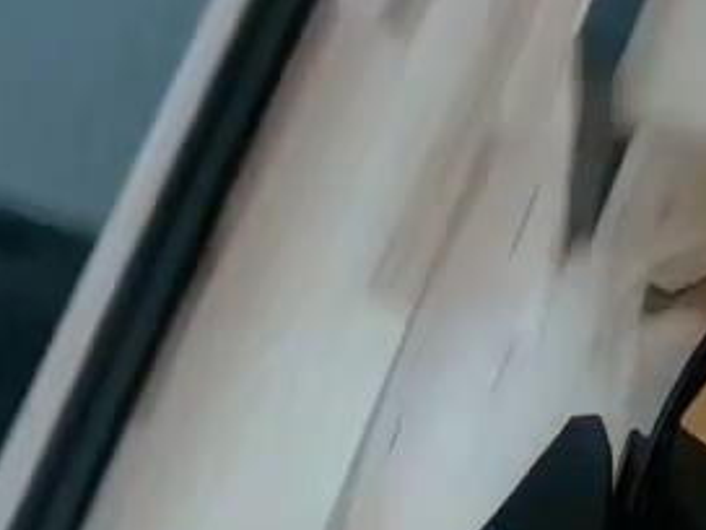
Q1. Is the surface at <177, 126> out past 20 cm from the camera?
A1. yes

Q2. Is the surface at <66, 450> out past 89 cm from the camera?
A2. no

Q3. Is the surface at <118, 432> out past 90 cm from the camera?
A3. no

Q4. Is the surface at <478, 440> out past 17 cm from the camera?
A4. yes

Q5. Is the surface at <247, 492> out past 28 cm from the camera?
A5. yes

Q6. Is the surface at <107, 164> out past 300 cm from the camera?
A6. no

